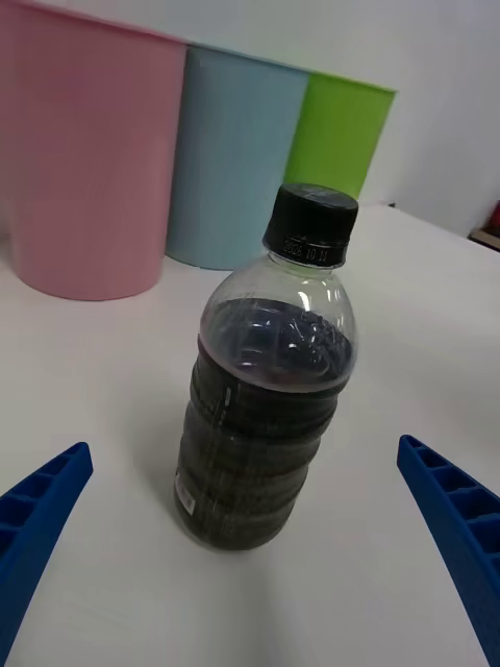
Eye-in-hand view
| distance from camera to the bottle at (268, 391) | 15.4 cm |
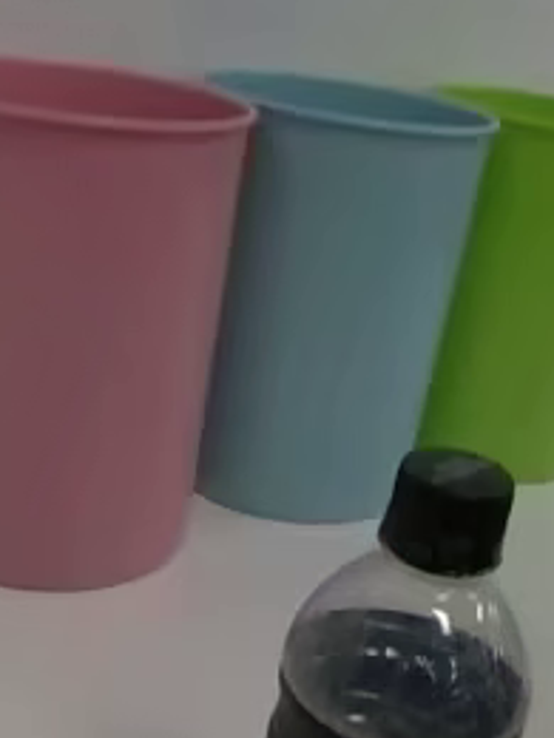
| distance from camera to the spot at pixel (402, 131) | 55.4 cm |
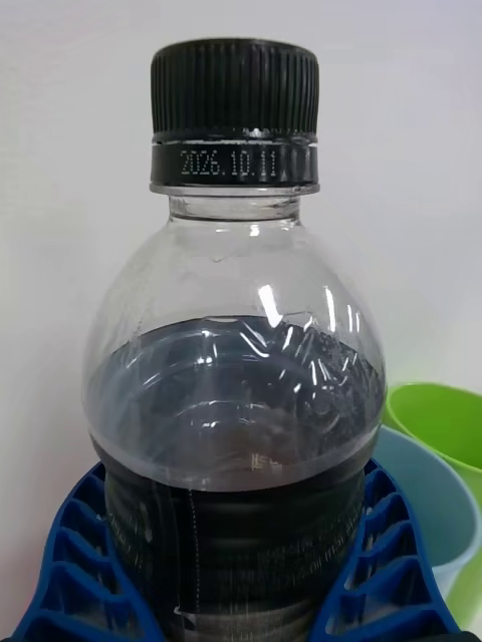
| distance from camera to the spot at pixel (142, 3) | 22.4 cm |
